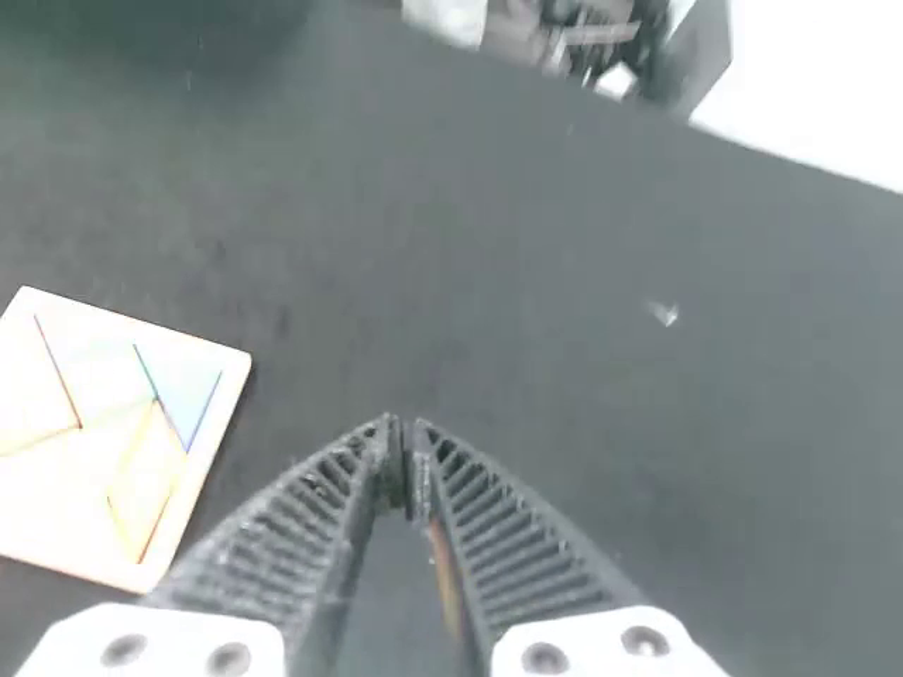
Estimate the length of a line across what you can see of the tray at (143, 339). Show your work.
True span ~ 12.3 cm
Edge pixels: (57, 570), (133, 317)
Apparent span = sqrt((133 - 57)**2 + (570 - 317)**2) = 264 px
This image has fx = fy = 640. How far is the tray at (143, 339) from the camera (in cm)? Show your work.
Depth = focal length * true span / apparent span = 640 * 12.3 / 264 = 29.8 cm
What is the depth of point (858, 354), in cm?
41.5
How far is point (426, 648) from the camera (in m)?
0.300
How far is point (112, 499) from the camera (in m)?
0.297
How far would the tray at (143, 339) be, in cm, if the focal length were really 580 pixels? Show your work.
Depth = focal length * true span / apparent span = 580 * 12.3 / 264 = 27.0 cm
